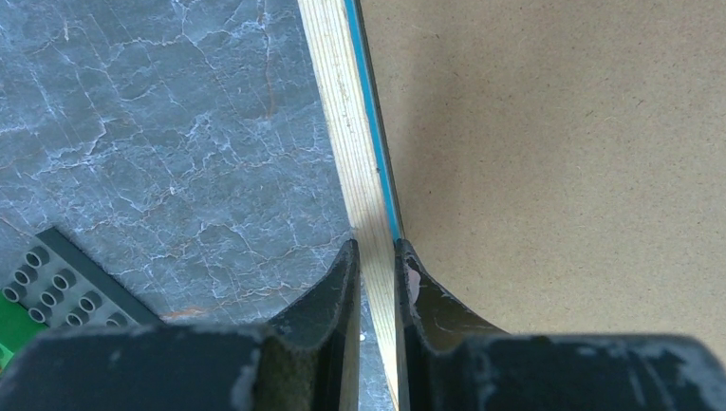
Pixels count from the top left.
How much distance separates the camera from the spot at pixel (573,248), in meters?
0.147 m
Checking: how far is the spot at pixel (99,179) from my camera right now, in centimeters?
19.1 cm
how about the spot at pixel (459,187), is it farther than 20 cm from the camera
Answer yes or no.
no
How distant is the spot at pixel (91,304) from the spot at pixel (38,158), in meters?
0.073 m
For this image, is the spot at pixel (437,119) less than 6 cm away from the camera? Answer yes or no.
no
